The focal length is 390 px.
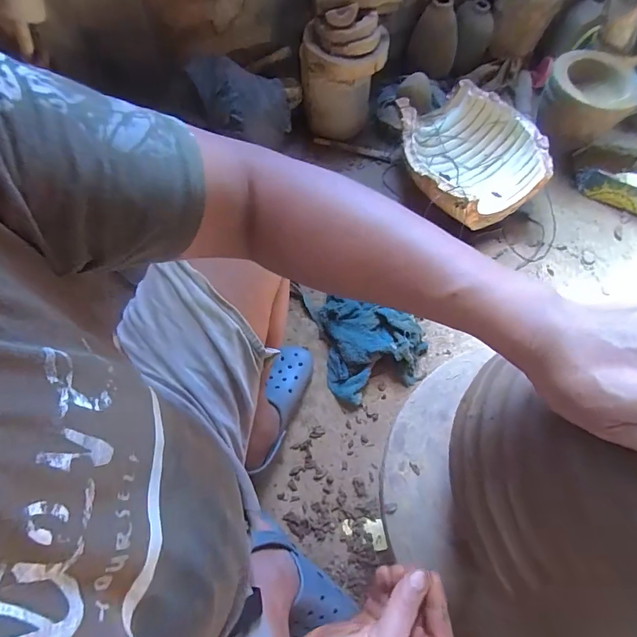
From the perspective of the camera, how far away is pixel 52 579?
18.9 centimetres

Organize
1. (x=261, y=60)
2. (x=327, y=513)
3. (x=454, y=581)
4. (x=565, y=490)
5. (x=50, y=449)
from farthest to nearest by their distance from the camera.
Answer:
(x=261, y=60) → (x=327, y=513) → (x=454, y=581) → (x=565, y=490) → (x=50, y=449)

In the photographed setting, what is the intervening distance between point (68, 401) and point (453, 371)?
450 millimetres

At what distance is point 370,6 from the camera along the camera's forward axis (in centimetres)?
87.6

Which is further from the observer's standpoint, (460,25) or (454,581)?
(460,25)

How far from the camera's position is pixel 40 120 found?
0.196m

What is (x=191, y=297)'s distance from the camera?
46.9 centimetres

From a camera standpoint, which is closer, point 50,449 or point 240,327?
point 50,449

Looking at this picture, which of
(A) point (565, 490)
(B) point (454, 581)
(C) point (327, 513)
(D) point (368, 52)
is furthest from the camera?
(D) point (368, 52)

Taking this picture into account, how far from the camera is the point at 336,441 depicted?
0.765m

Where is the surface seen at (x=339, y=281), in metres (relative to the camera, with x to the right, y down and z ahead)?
(0.017, -0.028, 0.303)

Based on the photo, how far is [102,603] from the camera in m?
0.216

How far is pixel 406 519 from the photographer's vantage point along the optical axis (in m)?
0.476

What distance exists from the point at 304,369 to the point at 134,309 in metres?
0.365

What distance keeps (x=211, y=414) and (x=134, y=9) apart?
0.863 metres

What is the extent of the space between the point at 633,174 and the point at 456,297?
1.091m

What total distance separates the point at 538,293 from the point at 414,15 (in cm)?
120.1

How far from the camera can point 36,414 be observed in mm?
184

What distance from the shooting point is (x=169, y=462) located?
0.945ft

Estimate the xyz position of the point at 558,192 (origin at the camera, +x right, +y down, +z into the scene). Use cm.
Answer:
(62.2, -32.7, 99.7)

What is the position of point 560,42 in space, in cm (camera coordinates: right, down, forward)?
(71.0, -80.7, 112.8)

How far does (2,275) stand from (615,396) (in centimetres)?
30.7
